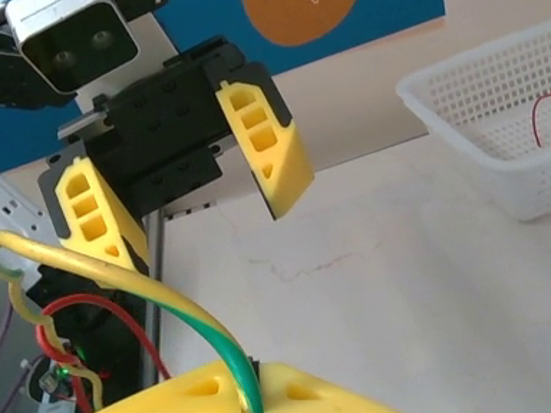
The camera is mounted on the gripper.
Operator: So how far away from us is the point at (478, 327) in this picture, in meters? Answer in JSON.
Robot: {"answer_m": 0.523}
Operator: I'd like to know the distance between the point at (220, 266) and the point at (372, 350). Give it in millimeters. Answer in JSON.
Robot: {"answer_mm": 239}
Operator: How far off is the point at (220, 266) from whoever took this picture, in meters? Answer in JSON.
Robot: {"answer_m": 0.704}
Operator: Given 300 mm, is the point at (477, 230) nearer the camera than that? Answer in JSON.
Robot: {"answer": false}
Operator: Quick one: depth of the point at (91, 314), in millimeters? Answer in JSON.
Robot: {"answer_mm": 548}
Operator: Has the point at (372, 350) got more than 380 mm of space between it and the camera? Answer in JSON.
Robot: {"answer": true}
